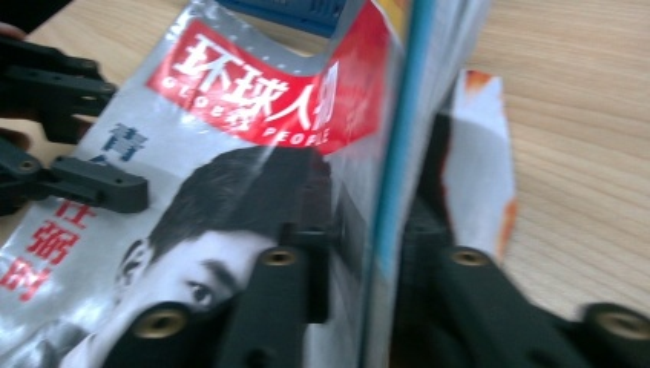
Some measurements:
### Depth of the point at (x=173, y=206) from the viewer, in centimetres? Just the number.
17.1

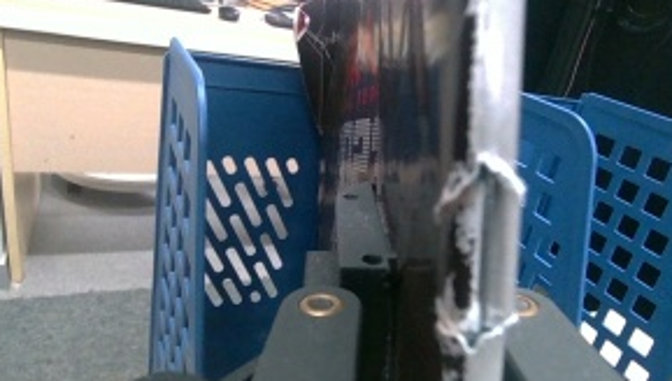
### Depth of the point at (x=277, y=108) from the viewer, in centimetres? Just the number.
23.8

